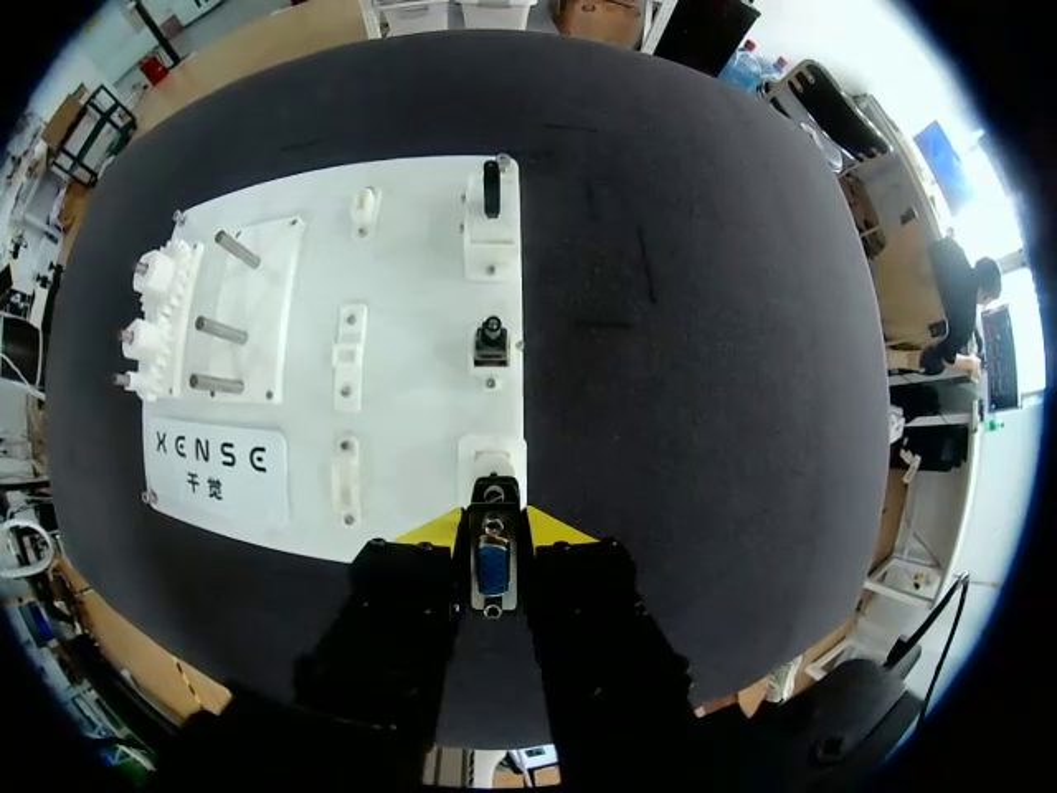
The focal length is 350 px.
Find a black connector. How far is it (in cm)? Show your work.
Pixel: (491, 346)
Opposite edges: (492, 316), (492, 365)
Apparent span = 365 - 316 = 49 px
True span ≈ 2.3 cm
Distance = focal length * true span / apparent span = 350 * 2.3 / 49 = 16.4 cm
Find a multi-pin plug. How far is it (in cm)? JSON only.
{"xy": [491, 572], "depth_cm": 8.7}
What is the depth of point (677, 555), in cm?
19.2
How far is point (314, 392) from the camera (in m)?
0.174
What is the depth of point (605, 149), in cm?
21.1
